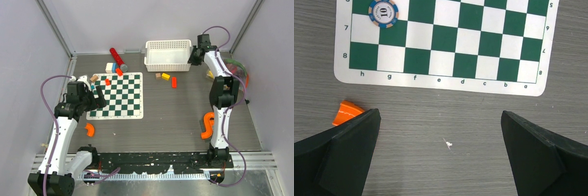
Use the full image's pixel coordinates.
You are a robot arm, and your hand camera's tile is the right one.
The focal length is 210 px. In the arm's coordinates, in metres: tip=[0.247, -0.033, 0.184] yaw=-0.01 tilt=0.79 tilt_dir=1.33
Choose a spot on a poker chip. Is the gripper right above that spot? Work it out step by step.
Poker chip: pixel (383, 12)
Where the gripper would land: (415, 86)
Error right in the picture: about -0.043 m
Error up in the picture: about 0.104 m
Picture right, in the arm's axes = (cos(yaw), sin(yaw)) = (cos(-0.01), sin(-0.01)) = (1.000, -0.010)
Picture up, in the arm's axes = (-sin(yaw), cos(yaw)) = (0.010, 1.000)
Move = error right * picture right + error up * picture up = -0.043 * (1.000, -0.010) + 0.104 * (0.010, 1.000) = (-0.042, 0.104) m
Goal = tip + move = (0.247, -0.033) + (-0.042, 0.104) = (0.205, 0.071) m
Length of the move = sqrt((-0.042)^2 + 0.104^2) = 0.112 m
Lined up (within 0.02 m)? 0.112 >= 0.02, so no
